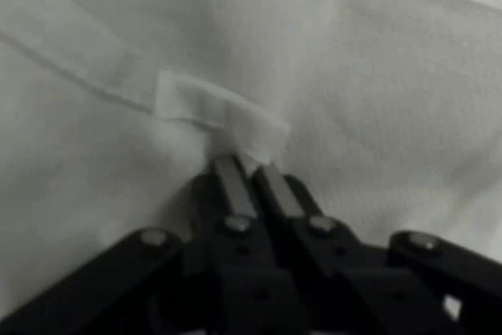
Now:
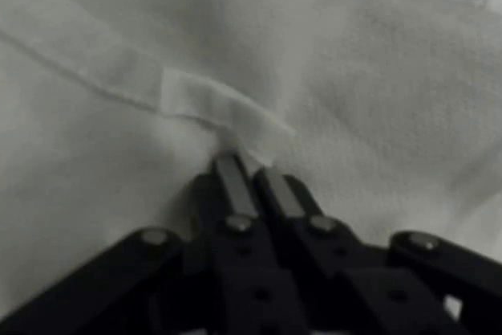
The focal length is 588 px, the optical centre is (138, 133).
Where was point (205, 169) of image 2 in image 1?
moved
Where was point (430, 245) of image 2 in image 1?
on the gripper
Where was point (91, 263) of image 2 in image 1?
on the gripper
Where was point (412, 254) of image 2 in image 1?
on the gripper
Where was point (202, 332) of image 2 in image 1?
on the gripper
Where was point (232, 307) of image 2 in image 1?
on the gripper
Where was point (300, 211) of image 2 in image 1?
on the gripper
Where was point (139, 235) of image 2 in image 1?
on the gripper
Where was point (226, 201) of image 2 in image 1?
on the gripper
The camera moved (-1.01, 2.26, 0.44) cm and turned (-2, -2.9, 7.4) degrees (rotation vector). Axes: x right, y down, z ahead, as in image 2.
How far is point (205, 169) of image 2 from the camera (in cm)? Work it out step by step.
Match in image 1: it moved, so can't triangulate
Estimated depth: about 16.7 cm
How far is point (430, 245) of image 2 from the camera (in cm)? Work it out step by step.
Match in image 1: it moves with the camera, so can't triangulate
Estimated depth: about 12.2 cm
